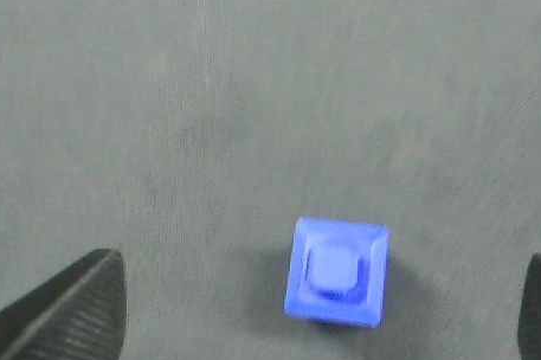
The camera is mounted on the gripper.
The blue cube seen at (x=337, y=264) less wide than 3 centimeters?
no
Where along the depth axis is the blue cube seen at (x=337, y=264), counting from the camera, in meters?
Roughly 0.264 meters from the viewpoint.
